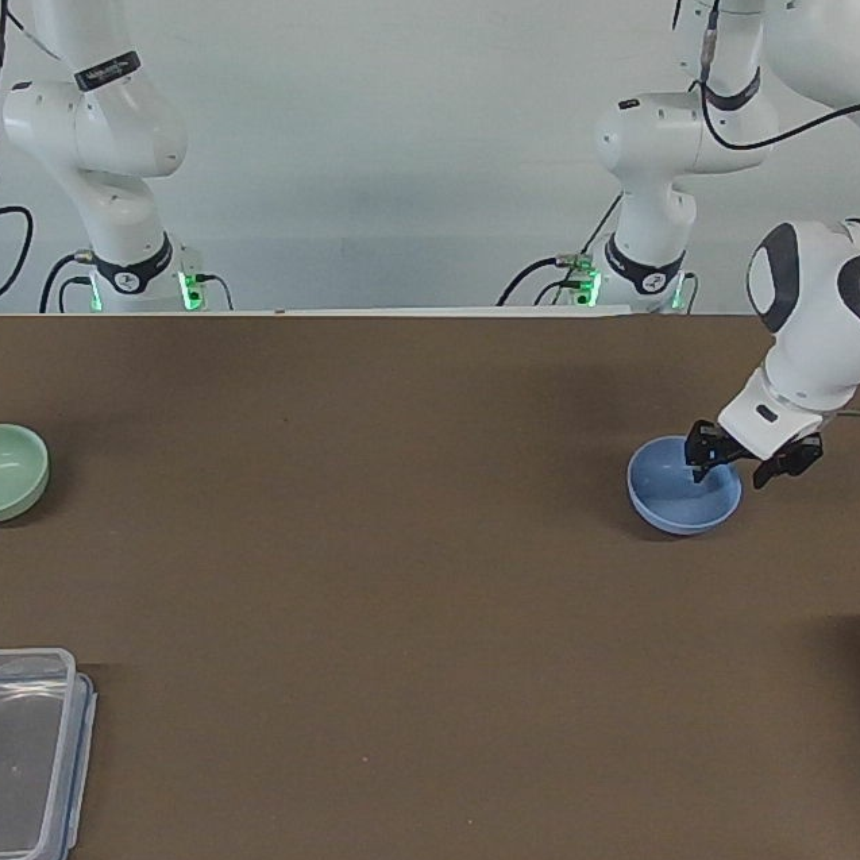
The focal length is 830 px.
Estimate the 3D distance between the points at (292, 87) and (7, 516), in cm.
103.8
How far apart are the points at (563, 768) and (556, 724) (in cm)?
4.7
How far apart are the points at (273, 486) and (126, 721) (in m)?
0.335
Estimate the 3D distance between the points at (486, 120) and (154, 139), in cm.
81.8
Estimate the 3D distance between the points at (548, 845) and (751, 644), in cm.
33.2
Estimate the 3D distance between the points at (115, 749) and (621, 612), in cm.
58.2
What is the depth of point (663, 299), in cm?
135.3
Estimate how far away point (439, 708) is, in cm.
89.9
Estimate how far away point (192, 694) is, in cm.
90.3
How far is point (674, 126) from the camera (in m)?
1.109
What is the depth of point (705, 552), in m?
1.018
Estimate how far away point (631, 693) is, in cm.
91.6
